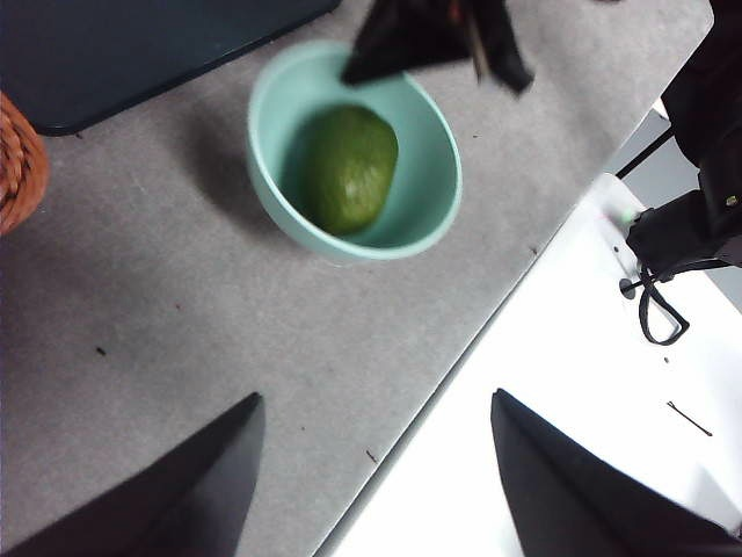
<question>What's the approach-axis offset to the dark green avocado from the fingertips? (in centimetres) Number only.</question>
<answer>19.3</answer>
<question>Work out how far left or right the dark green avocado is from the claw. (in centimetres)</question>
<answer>left 1.7</answer>
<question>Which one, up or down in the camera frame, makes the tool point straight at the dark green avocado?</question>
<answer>up</answer>
